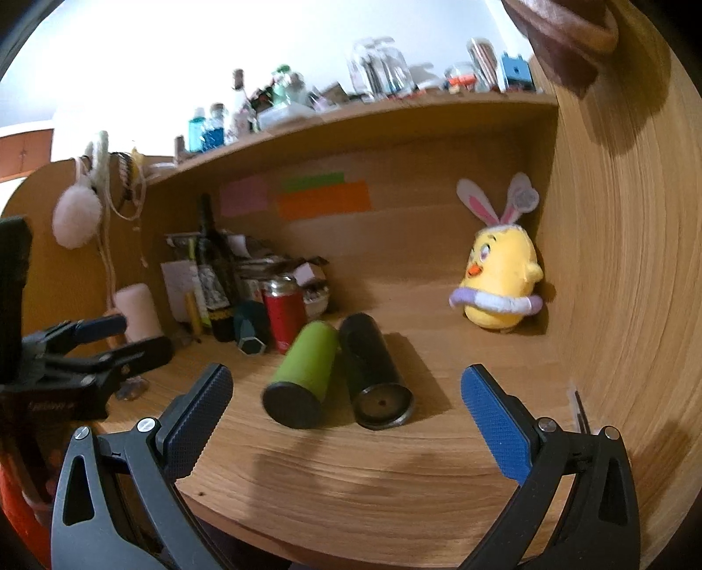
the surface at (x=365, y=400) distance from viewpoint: 253 mm.
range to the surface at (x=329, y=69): 467 mm.
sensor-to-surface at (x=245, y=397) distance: 336 mm.
